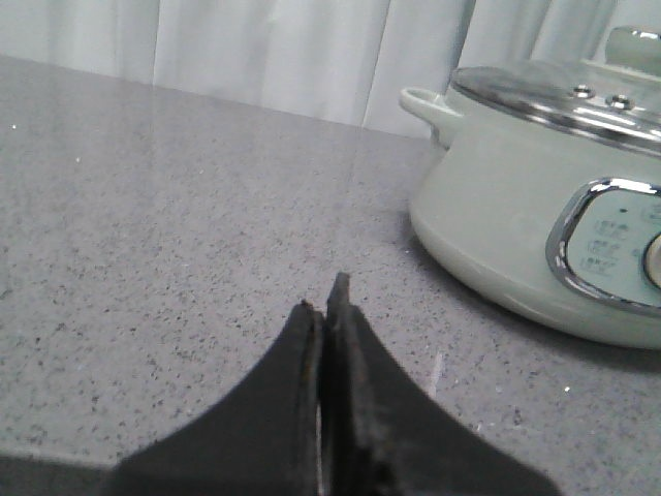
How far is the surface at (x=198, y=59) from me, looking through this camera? Approximately 29.1 inches.
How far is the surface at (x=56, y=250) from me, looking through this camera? Approximately 12.4 inches.
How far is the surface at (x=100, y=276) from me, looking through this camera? Approximately 11.7 inches.
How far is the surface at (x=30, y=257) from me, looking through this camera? Approximately 11.9 inches.
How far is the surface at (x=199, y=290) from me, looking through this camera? Approximately 11.9 inches.
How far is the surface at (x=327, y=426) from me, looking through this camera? Approximately 4.0 inches.
